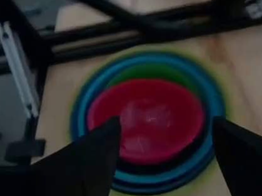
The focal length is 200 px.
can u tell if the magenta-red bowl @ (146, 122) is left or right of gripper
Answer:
left
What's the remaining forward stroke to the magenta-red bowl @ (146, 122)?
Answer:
approximately 0.100 metres
